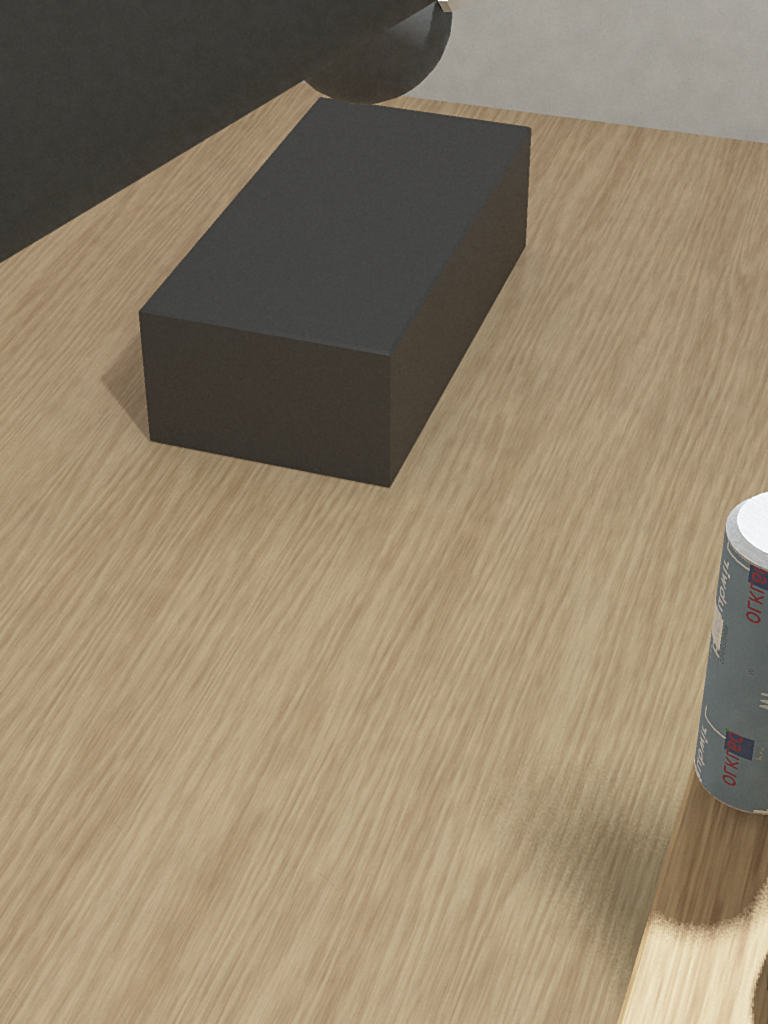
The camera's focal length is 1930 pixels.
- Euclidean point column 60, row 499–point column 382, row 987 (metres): 0.91
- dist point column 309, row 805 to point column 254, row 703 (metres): 0.18
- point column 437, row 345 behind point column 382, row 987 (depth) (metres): 0.76
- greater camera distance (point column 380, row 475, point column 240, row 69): point column 380, row 475
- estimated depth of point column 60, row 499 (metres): 2.53
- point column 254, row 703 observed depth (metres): 2.22
